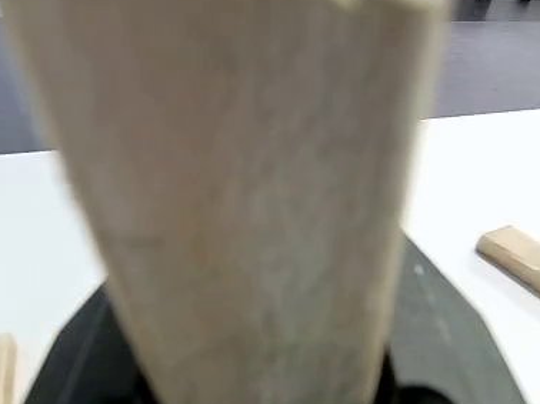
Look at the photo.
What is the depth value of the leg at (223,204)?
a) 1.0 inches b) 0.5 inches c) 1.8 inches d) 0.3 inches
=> c
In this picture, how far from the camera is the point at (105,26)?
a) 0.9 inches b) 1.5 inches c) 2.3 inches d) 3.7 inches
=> b
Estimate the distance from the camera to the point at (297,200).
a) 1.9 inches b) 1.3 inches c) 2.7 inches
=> a
